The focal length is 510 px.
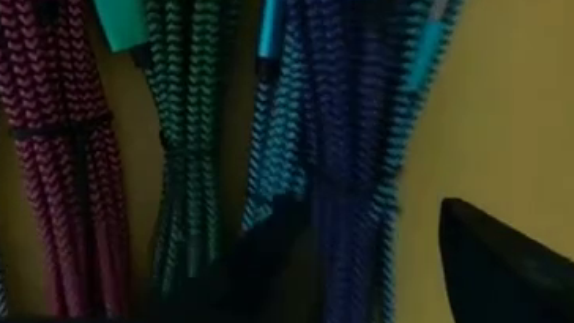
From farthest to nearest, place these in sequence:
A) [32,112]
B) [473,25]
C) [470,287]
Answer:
[473,25] > [32,112] > [470,287]

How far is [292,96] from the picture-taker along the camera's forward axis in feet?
0.349

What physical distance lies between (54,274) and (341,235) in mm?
67

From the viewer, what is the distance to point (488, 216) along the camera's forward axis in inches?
3.62

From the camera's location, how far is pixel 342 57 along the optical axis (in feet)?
0.329

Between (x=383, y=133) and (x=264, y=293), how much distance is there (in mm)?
52

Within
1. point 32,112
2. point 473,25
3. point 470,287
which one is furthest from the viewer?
point 473,25

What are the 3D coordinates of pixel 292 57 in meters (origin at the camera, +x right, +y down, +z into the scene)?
(0.001, -0.021, 0.104)

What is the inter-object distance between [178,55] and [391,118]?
0.154 ft

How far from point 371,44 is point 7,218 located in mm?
97

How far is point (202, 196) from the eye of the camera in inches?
4.67

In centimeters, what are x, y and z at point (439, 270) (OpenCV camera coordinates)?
(4.6, 3.3, 15.1)

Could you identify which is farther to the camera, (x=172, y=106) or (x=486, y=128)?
(x=486, y=128)

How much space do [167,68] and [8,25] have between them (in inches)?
1.20

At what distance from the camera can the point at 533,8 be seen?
0.131 meters

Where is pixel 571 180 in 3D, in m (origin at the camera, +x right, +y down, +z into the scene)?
(0.084, 0.006, 0.143)

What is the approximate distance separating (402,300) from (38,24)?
119mm

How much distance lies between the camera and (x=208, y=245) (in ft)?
0.398

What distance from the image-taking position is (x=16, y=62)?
0.106 metres

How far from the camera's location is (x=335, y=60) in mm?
100

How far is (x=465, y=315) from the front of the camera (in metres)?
0.090

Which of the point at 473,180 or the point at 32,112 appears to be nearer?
the point at 32,112

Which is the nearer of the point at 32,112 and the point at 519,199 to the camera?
the point at 32,112
